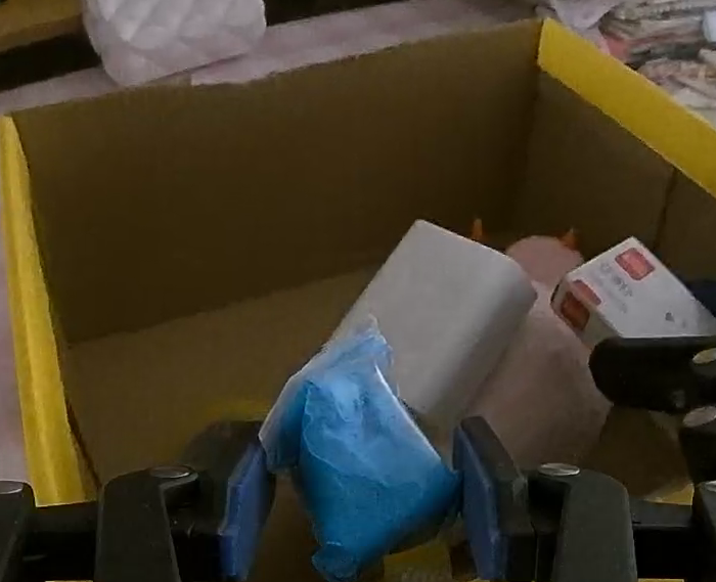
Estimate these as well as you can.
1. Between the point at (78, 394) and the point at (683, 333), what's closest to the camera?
the point at (683, 333)
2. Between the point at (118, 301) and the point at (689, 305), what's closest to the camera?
the point at (689, 305)
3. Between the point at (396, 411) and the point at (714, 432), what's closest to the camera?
the point at (714, 432)
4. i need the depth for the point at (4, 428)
291 millimetres
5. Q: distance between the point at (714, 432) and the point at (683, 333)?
78 millimetres
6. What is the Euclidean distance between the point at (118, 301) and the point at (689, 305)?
230 millimetres
